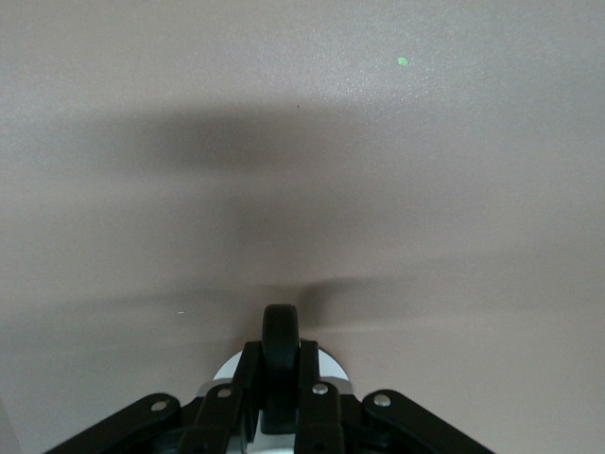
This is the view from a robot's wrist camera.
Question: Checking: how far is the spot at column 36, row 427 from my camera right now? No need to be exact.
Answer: 248 mm

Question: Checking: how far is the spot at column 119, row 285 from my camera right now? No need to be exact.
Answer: 212 mm

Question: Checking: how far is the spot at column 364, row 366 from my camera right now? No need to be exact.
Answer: 227 mm

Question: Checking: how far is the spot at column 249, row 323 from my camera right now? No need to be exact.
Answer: 219 mm

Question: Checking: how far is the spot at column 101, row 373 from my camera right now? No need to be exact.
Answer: 233 mm

